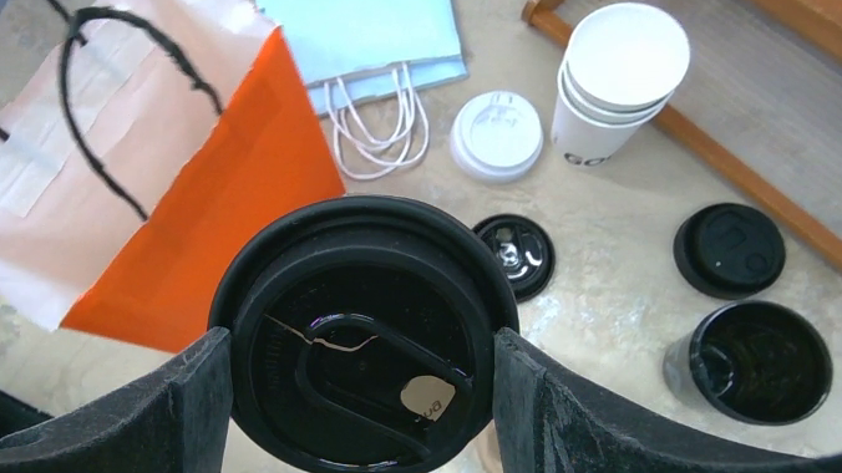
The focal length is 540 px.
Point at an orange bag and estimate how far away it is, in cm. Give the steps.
Position in the image: (111, 275)
Endpoints: (28, 316), (279, 29)
Size in the image = sqrt((279 - 28)**2 + (316 - 29)**2) = 381 px
Physical size ~ 21.2 cm
Distance = focal length * physical size / size in the image = 540 * 21.2 / 381 = 30.0 cm
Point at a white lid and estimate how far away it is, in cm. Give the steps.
Position in the image: (496, 132)
Endpoints: (451, 136), (542, 136)
Size in the image = 542 - 451 = 91 px
Physical size ~ 8.8 cm
Distance = focal length * physical size / size in the image = 540 * 8.8 / 91 = 52.2 cm
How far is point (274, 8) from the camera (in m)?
0.622
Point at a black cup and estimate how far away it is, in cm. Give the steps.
Position in the image: (752, 359)
Endpoints: (731, 415), (773, 304)
Size in the image = sqrt((773 - 731)**2 + (415 - 304)**2) = 119 px
Physical size ~ 8.6 cm
Distance = focal length * physical size / size in the image = 540 * 8.6 / 119 = 39.0 cm
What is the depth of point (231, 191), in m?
0.345
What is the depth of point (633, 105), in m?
0.400
